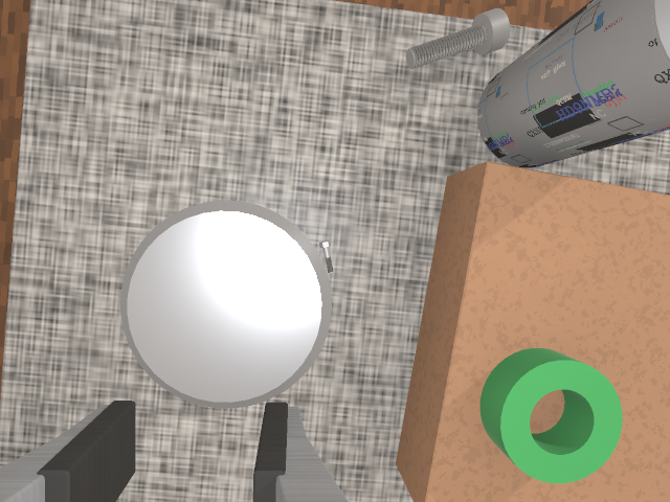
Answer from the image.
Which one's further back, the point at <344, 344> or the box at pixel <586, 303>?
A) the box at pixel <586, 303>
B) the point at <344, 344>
B

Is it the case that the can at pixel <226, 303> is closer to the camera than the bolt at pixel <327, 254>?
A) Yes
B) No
A

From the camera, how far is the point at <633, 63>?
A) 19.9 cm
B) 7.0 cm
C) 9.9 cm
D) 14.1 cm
D

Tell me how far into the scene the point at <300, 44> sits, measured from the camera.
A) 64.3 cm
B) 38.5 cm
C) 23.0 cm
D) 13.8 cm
C

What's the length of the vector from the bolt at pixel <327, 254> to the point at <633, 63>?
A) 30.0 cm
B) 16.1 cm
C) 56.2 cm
B

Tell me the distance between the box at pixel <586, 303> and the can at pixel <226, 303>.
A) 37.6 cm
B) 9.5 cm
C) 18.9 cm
C

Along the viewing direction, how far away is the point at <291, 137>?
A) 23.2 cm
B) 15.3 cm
A

